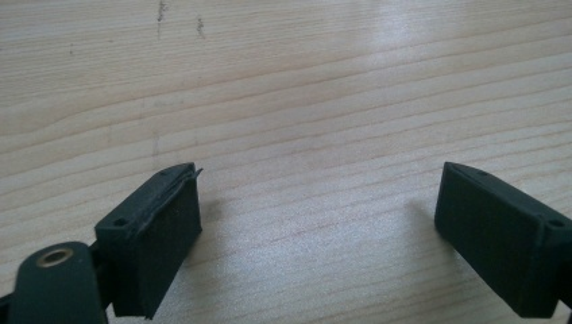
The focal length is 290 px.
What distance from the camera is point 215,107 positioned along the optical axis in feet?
0.416

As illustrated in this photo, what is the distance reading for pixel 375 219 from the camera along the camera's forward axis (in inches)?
4.12

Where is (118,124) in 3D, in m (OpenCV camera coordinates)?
(-0.071, -0.016, 0.123)

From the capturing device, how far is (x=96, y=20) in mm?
153

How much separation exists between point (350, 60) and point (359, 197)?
0.069 metres

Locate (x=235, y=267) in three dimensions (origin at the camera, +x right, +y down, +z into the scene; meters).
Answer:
(-0.017, 0.035, 0.097)

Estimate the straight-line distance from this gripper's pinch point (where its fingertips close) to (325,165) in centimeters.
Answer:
0.9

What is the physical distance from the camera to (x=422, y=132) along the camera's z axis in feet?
0.397

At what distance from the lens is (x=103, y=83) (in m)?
0.134

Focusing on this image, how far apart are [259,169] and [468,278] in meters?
0.081

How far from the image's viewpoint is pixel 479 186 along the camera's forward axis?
0.246 feet

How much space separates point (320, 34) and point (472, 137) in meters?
0.085

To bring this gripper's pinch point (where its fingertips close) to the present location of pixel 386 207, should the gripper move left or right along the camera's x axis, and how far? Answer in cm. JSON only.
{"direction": "right", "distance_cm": 2.7}

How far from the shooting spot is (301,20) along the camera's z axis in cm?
15.2

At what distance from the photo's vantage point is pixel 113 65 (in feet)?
0.456

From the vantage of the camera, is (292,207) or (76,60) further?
(76,60)

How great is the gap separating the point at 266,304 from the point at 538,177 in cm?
11.3

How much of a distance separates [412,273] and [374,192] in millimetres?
30

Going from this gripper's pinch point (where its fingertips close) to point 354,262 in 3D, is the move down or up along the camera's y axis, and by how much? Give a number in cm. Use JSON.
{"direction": "down", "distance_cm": 2.6}

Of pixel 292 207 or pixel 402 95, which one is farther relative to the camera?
pixel 402 95

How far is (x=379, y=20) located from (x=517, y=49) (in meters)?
0.068

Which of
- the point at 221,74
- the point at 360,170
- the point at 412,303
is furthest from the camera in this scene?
the point at 221,74

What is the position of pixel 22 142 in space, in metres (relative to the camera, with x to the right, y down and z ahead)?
(-0.109, -0.008, 0.120)

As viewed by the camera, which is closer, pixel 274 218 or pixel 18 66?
pixel 274 218

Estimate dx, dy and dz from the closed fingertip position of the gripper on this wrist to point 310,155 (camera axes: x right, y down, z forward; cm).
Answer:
(0.0, -1.0, 0.2)

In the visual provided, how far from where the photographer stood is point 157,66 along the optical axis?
0.138 m

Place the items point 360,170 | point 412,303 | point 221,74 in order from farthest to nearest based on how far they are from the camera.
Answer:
point 221,74
point 360,170
point 412,303
